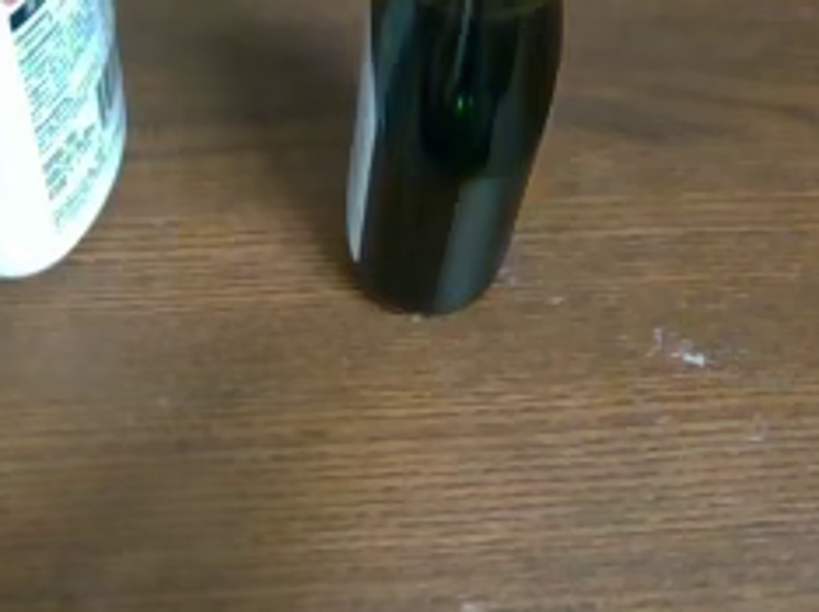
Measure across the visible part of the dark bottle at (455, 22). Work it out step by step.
Physical size ≈ 3.3 cm
Opposite edges: (369, 6), (561, 43)
Size in the image = √((561 − 369)² + (43 − 6)²) = 196 px
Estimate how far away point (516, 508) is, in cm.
21.5
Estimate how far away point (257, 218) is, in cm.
25.3
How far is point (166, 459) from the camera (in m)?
0.22
